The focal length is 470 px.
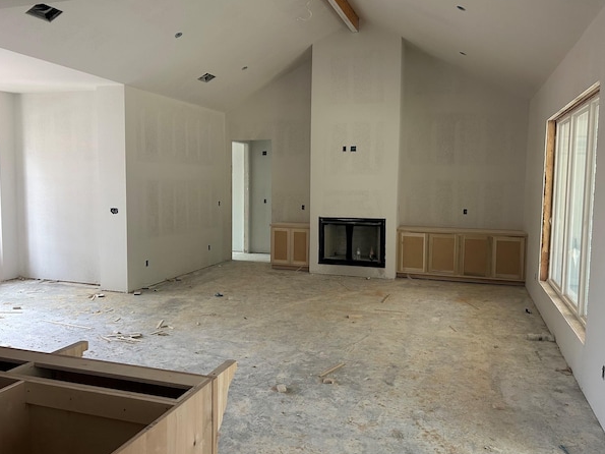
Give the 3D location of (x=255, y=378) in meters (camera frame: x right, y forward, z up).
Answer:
(-0.38, 3.80, -1.22)

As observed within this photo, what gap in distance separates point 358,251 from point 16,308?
5168 mm

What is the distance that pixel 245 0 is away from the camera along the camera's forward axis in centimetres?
559

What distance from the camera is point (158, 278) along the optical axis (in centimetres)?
717

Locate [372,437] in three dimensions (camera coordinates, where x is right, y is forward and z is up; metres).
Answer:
(0.44, 2.92, -1.31)

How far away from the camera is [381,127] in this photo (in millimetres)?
7574

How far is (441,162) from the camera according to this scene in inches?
316

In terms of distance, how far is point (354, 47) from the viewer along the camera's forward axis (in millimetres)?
7613

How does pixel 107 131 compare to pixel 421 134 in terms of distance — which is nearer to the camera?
pixel 107 131

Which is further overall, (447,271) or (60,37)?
(447,271)

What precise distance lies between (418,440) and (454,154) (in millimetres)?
5978

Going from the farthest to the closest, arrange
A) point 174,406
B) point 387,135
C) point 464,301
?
point 387,135, point 464,301, point 174,406

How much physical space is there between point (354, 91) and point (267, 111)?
6.48 feet

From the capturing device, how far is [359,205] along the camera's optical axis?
7803 millimetres

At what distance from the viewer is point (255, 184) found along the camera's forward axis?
10.1 meters

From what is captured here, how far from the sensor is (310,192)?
8078mm

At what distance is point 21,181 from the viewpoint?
7.36 m

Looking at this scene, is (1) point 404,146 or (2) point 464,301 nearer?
(2) point 464,301

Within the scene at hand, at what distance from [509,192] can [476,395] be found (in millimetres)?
5072

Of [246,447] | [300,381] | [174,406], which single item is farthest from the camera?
[300,381]

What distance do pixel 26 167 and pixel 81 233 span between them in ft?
4.68

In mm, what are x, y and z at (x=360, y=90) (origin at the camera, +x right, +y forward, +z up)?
(956, 7645, 2253)

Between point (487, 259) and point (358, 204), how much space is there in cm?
221
